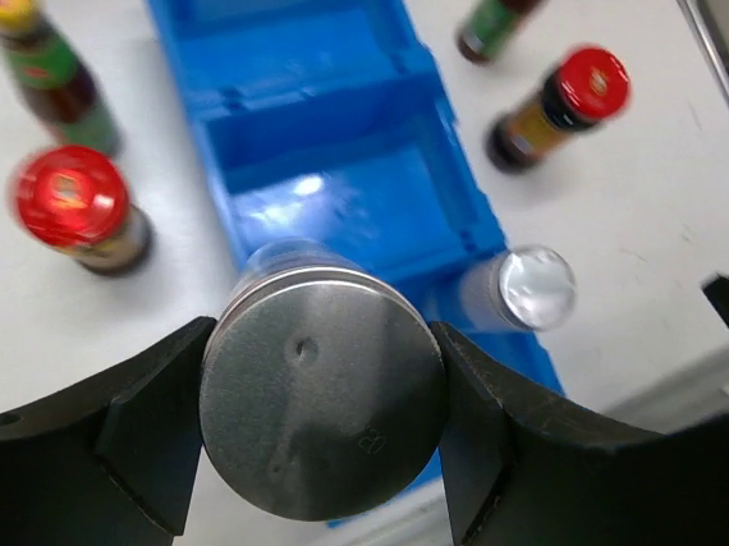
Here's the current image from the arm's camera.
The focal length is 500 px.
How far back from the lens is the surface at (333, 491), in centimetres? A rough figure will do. 11 centimetres
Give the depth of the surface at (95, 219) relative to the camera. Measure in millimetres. 298 millimetres
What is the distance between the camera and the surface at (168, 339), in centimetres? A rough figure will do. 12 centimetres
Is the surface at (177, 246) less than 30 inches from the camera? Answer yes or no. Yes
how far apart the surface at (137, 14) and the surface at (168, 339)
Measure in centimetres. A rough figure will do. 46 centimetres
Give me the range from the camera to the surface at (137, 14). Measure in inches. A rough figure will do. 18 inches
